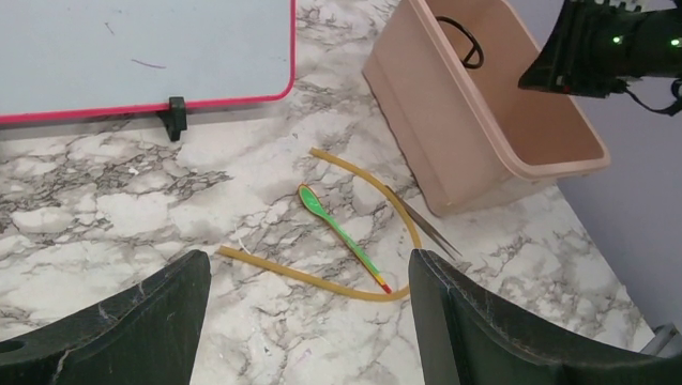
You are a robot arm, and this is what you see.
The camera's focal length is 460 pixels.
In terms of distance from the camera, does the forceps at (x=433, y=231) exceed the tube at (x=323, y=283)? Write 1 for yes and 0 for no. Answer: 1
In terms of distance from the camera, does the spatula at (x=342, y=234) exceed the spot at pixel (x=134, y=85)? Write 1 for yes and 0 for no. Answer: 1
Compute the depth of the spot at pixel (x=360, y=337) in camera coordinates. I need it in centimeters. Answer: 43.8 cm.
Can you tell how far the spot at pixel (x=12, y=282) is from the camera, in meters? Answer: 0.319 m.
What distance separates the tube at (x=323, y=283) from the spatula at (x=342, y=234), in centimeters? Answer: 6.1 cm.
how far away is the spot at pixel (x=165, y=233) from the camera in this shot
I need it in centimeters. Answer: 39.5 cm.
